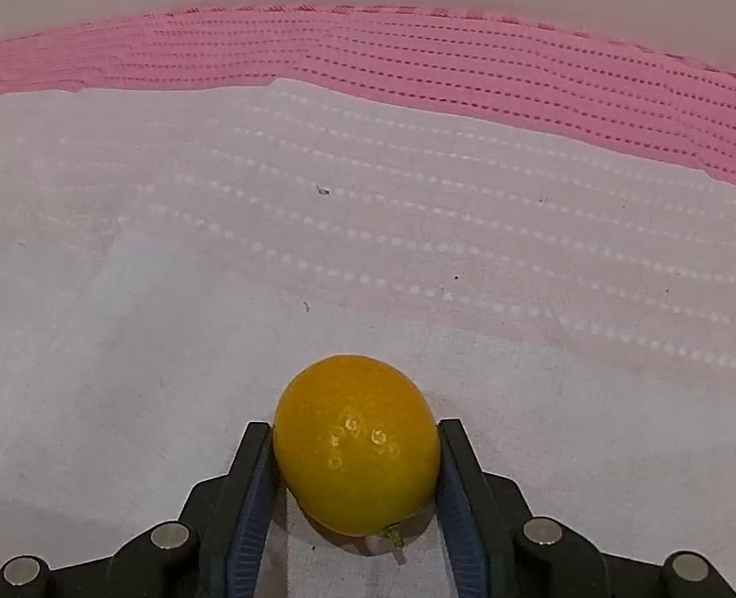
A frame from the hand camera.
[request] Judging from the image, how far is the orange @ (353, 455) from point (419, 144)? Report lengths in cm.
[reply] 15.8 cm
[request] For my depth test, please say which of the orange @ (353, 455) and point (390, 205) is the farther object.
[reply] Point (390, 205)
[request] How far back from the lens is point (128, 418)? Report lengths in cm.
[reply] 12.8 cm
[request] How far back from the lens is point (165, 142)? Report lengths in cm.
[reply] 22.0 cm
